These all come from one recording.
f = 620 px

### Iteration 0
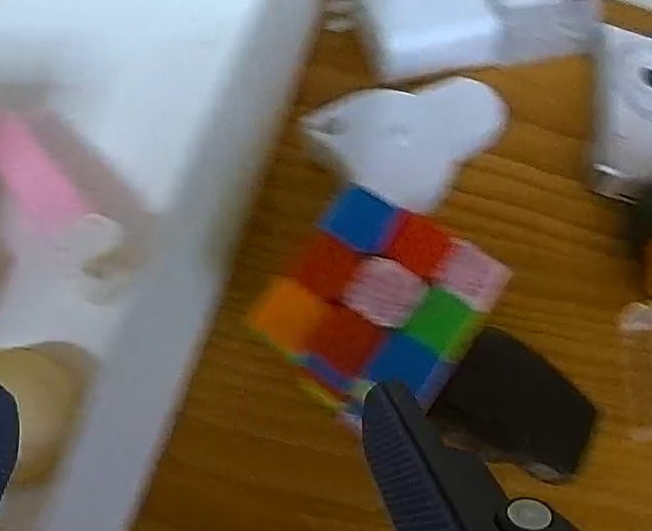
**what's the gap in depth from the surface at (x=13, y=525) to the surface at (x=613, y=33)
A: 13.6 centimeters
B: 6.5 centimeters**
B

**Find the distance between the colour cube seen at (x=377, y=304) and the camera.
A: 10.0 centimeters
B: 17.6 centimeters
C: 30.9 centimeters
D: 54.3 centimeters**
B


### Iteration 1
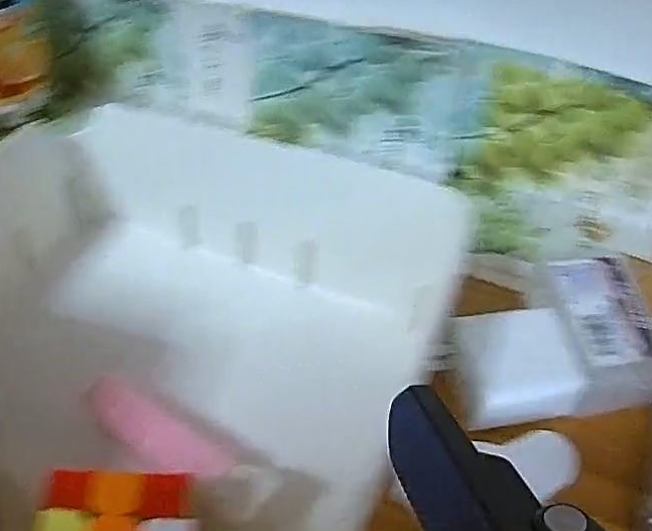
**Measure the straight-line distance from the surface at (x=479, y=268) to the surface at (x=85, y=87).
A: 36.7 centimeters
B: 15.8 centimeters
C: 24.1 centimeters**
A

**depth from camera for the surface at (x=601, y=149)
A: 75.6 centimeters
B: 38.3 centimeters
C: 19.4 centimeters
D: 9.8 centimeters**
B

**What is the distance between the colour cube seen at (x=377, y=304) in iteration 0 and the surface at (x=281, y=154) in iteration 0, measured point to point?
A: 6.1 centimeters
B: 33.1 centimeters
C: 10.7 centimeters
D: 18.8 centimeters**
C


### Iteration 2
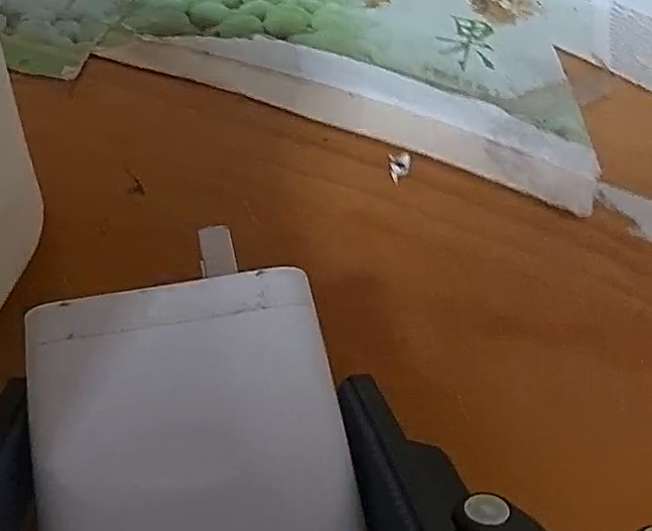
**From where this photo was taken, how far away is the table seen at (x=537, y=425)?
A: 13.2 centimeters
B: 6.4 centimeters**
A

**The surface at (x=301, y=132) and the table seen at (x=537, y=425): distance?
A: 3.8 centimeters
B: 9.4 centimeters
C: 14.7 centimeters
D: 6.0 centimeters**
B

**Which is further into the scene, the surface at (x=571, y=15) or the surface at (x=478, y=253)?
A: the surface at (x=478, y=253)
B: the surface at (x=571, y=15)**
B

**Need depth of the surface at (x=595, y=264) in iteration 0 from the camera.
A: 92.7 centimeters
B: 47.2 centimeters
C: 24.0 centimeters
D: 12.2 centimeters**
C

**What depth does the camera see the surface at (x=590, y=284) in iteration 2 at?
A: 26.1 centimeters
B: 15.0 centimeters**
B

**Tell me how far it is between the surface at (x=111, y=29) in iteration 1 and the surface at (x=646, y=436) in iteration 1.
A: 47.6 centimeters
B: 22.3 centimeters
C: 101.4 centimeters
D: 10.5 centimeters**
A

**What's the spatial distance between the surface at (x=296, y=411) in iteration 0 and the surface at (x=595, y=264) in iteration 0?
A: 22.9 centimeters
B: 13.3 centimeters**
B

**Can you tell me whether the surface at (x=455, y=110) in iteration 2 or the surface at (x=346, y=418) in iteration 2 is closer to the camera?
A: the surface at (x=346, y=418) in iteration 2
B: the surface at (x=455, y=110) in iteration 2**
A

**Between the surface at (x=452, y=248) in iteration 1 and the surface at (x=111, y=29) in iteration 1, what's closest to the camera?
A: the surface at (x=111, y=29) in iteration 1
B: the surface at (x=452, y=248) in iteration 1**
B

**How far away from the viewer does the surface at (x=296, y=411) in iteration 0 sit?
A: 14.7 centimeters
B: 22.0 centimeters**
B

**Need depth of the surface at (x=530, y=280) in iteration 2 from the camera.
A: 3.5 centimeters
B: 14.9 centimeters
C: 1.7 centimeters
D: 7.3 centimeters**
B

